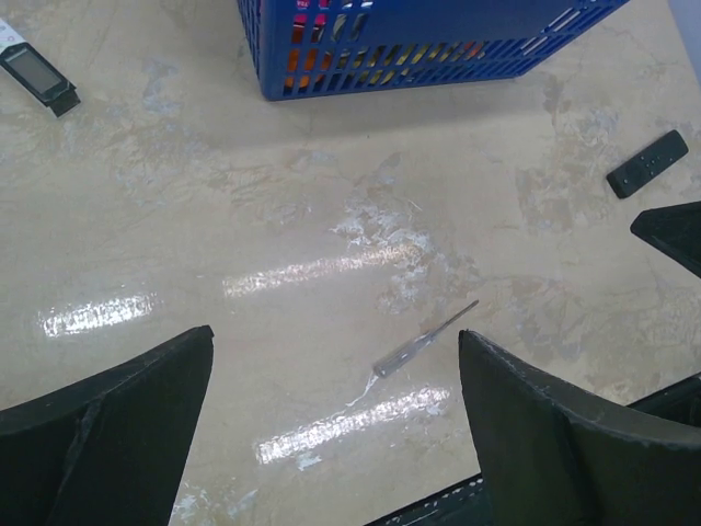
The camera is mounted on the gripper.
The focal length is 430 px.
camera distance: pixel 593,106 less than pixel 375,236?
Answer: no
Is pixel 521,455 nearer the camera than pixel 62,205, or is it the reverse?
Answer: pixel 521,455
What's the z-distance of pixel 55,162 from the camera, in mm?
Answer: 358 mm
Roughly how far is pixel 654,67 from pixel 55,162 in the actual scene, in mm?
Answer: 762 mm
Is pixel 313,278 less than 200 mm out from the lens?
Answer: no
Tell me the distance between pixel 313,278 and pixel 593,106. Use mm.
Answer: 447 mm
Can you measure pixel 62,205 to pixel 375,236, in mm?
Answer: 277 mm
